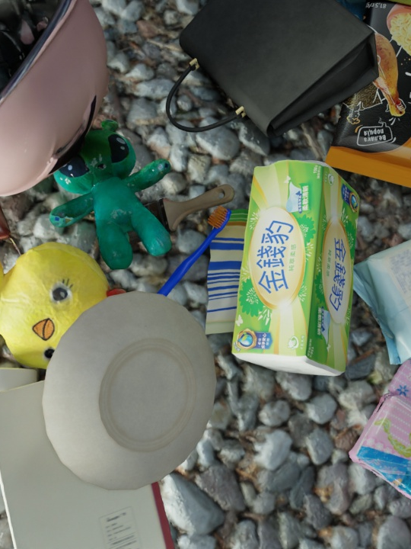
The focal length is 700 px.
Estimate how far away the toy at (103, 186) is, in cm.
70.8
